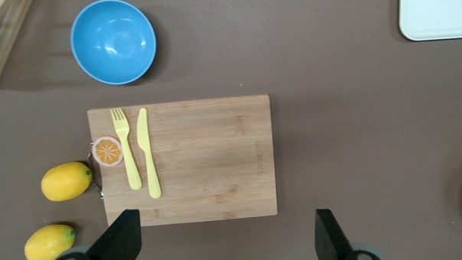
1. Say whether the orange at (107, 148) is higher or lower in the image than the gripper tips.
higher
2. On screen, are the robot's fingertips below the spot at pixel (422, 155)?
yes
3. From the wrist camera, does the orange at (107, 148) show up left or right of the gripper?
left
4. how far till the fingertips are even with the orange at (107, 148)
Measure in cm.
37.3
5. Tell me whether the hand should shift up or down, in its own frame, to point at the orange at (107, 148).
down
